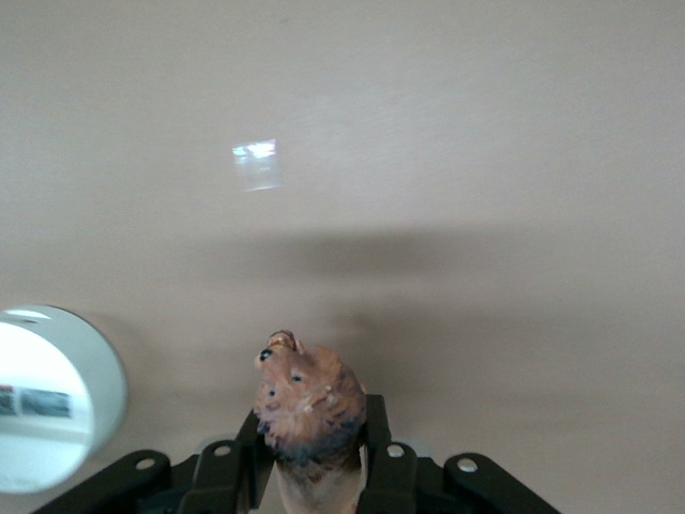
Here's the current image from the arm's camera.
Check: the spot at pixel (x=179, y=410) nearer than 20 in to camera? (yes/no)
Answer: yes
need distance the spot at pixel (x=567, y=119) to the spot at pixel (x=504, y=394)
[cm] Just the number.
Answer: 17.9
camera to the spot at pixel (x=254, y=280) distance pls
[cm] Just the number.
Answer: 27.5
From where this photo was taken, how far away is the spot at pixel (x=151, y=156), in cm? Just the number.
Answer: 26.4
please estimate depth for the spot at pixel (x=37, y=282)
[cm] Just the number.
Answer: 28.5
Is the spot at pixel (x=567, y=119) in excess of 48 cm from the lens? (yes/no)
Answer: no
